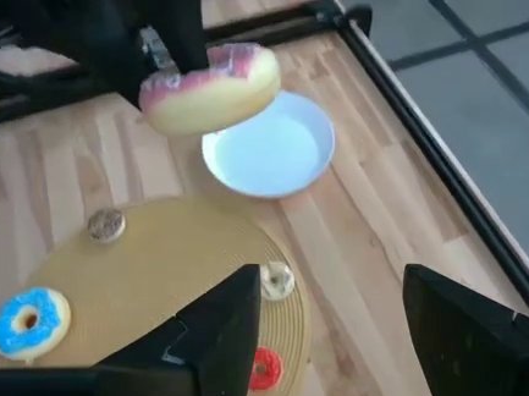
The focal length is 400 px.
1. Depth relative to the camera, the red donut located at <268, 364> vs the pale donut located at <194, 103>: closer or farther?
farther
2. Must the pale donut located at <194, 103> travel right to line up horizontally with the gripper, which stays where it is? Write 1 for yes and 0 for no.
1
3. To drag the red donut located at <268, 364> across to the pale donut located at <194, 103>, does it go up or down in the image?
up
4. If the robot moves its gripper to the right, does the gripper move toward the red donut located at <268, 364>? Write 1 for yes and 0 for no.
0
